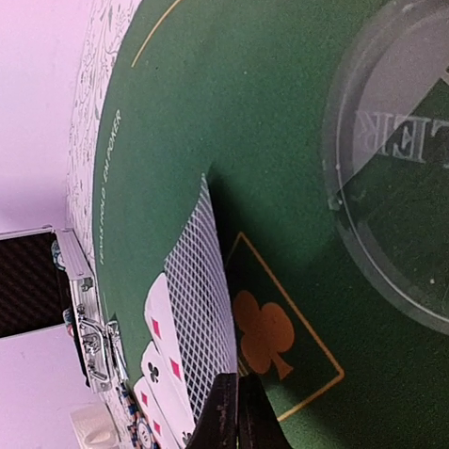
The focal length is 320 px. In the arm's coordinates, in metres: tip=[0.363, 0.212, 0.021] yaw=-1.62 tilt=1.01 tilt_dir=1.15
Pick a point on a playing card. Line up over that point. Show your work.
Playing card: pixel (178, 416)
Going straight down, the gripper lands at: (264, 373)
Error right in the image: about -0.077 m
Error up in the image: about -0.077 m
Image right, in the arm's axes = (cos(yaw), sin(yaw)) = (cos(-1.62), sin(-1.62)) = (-0.049, -0.999)
Image up, in the arm's axes = (-sin(yaw), cos(yaw)) = (0.999, -0.049)
Move = error right * image right + error up * image up = -0.077 * (-0.049, -0.999) + (-0.077) * (0.999, -0.049) = (-0.073, 0.081) m
New position = tip + move = (0.363, 0.212) + (-0.073, 0.081) = (0.290, 0.293) m
Distance to move = sqrt((-0.073)^2 + 0.081^2) = 0.109 m
Lined up already (within 0.02 m)? 0.109 >= 0.02, so no
